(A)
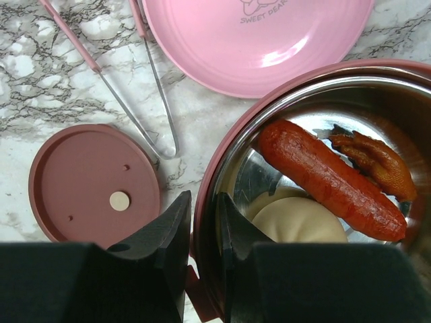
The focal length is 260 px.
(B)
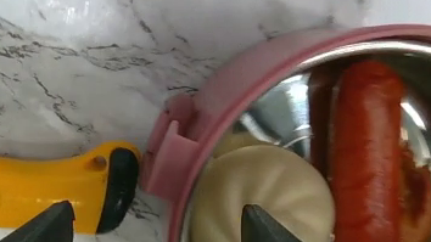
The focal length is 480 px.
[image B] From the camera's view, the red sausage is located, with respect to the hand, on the right.
